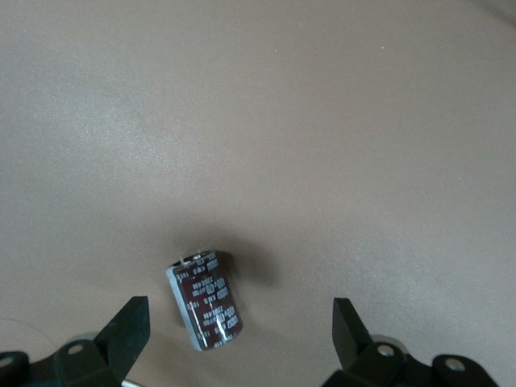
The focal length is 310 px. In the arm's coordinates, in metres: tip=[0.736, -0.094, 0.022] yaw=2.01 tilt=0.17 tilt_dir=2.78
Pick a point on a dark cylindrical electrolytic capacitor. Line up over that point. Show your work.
Dark cylindrical electrolytic capacitor: at (199, 284)
Going straight down, the gripper lands at: (240, 310)
Error right in the picture ≈ -0.021 m
Error up in the picture ≈ 0.017 m
Picture right, in the arm's axes = (cos(yaw), sin(yaw)) = (cos(2.01), sin(2.01)) = (-0.425, 0.905)
Picture up, in the arm's axes = (-sin(yaw), cos(yaw)) = (-0.905, -0.425)
Move = error right × picture right + error up × picture up = -0.021 × (-0.425, 0.905) + 0.017 × (-0.905, -0.425) = (-0.006, -0.026) m
Target = tip + move = (0.736, -0.094) + (-0.006, -0.026) = (0.730, -0.120) m
Length of the move = √((-0.006)² + (-0.026)²) = 0.027 m
Lined up to begin with (within 0.02 m)? 0.027 ≥ 0.02, so no
